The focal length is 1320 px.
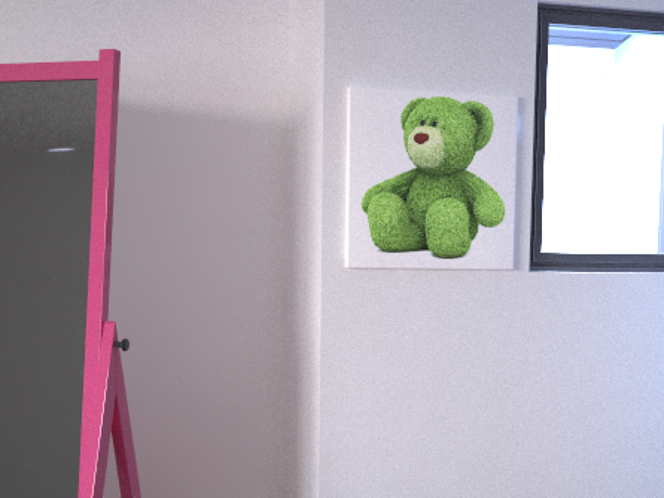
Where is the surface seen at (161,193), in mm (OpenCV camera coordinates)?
(-448, -141, 3555)

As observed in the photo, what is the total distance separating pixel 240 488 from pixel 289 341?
0.43 m

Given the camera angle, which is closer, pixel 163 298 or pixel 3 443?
pixel 3 443

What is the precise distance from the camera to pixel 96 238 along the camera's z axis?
9.73 ft

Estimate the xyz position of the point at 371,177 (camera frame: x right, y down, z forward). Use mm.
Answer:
(99, -174, 3306)

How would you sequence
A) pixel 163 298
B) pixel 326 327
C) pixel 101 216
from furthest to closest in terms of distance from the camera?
pixel 163 298 > pixel 326 327 > pixel 101 216

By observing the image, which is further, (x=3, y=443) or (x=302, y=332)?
(x=302, y=332)

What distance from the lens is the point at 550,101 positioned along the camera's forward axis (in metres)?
3.51

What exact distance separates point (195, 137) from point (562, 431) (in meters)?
1.25

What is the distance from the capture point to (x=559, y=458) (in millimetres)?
3479

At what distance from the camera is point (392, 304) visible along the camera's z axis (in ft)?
11.0

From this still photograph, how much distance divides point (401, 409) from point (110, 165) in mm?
966

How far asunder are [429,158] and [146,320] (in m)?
0.87

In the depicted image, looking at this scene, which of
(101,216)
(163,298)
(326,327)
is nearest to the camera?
(101,216)

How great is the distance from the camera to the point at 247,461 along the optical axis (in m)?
3.63

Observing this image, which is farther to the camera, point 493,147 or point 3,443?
point 493,147

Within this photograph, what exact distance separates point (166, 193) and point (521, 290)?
97cm

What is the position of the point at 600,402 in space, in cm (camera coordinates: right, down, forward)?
(73, 41, 351)

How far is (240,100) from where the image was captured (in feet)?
11.8

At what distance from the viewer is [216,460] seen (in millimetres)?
3606

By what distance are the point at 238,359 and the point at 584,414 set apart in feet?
3.12

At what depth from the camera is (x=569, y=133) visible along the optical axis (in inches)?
139

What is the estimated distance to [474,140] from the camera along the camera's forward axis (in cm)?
338
